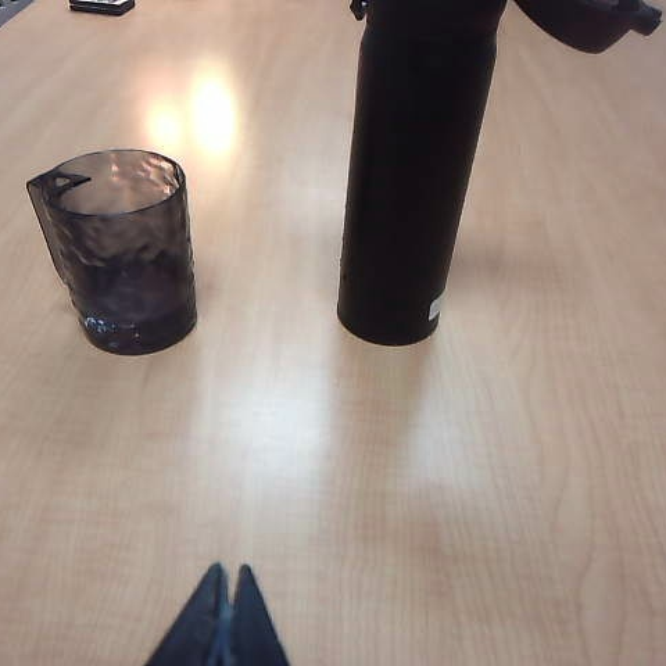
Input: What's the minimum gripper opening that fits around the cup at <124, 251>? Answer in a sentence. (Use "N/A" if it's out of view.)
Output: Measured across, the cup at <124, 251> comes to 0.078 m.
